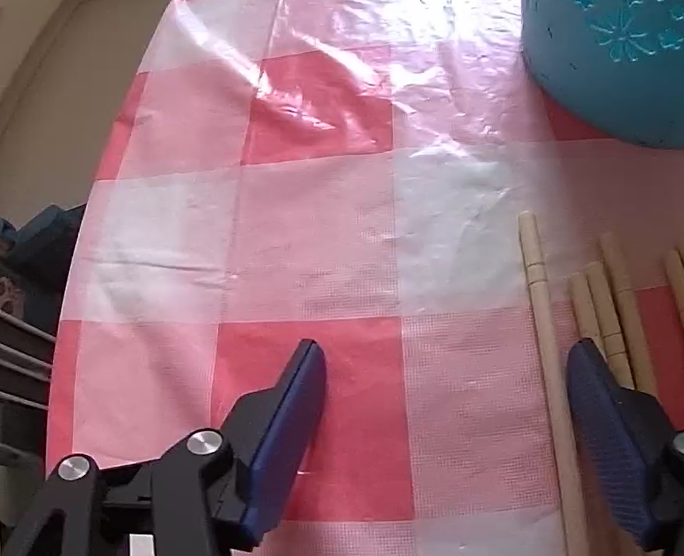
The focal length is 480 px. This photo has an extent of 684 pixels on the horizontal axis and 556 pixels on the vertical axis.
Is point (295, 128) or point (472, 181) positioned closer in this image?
point (472, 181)

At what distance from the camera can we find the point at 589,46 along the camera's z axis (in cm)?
11.6

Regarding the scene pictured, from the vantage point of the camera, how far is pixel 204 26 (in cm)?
20.1

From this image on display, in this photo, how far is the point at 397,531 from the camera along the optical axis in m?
0.110

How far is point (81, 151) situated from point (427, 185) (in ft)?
3.001

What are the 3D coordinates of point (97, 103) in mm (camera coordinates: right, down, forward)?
(-545, -346, 884)

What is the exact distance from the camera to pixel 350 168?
155 millimetres

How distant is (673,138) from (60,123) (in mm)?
1111

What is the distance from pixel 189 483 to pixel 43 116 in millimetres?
1165

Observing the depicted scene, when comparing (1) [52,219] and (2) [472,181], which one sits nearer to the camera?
(2) [472,181]

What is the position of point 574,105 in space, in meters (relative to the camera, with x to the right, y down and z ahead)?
(0.079, -0.059, 0.143)

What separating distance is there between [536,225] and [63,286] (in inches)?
23.35

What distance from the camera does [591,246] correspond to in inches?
5.05

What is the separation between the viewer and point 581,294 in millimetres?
122

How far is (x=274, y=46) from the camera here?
0.186m

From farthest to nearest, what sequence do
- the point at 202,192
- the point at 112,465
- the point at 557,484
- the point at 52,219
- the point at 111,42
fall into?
the point at 111,42 > the point at 52,219 > the point at 202,192 > the point at 112,465 > the point at 557,484

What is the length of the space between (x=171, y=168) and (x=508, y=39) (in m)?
0.142

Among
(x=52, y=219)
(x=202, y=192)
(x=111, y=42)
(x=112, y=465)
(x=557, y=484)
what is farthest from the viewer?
(x=111, y=42)

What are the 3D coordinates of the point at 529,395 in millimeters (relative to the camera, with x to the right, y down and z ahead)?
(48, 32, 116)

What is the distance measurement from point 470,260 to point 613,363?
51 mm

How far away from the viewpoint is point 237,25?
0.644 feet

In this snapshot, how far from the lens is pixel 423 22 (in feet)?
0.581
